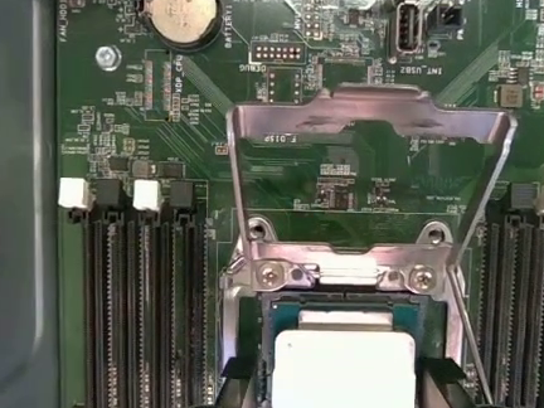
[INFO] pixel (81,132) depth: 16.0cm
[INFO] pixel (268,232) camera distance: 15.8cm
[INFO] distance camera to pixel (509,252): 15.2cm
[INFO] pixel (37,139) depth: 15.5cm
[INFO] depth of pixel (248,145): 15.7cm
